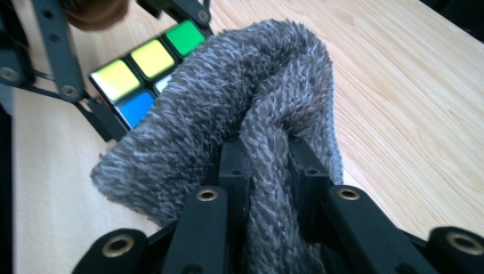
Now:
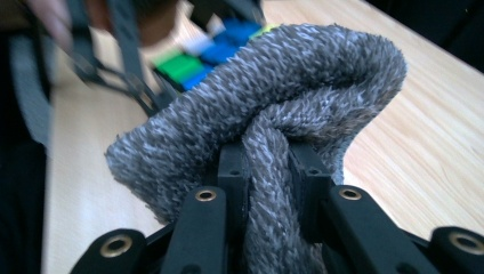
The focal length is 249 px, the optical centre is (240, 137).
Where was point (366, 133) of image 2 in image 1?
[343, 95]
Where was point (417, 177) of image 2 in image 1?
[391, 138]
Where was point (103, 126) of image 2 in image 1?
hidden
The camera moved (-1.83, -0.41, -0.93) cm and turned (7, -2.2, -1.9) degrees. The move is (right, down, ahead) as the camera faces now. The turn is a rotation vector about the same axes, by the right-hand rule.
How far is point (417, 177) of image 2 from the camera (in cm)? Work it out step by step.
In image 1: (391, 138)
Lens distortion: small
Without the rotation = (391, 138) rotated by (-7, 2.2, 1.9) degrees = (405, 174)
Parallax in x = 405 - 417 = -12 px
Pixels from centre = 405 - 240 = 165 px
Depth = (focal length · move right - pixels from centre · move ahead) / parallax = (249 · (-1.83) - 165 · (-0.93)) / (-12) = (-455.67 - (-153.45)) / (-12) = -302.22 / (-12) = 25.2 cm
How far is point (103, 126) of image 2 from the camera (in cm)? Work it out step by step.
In image 1: hidden, so can't triangulate
Depth by eye ≈ 24.1 cm
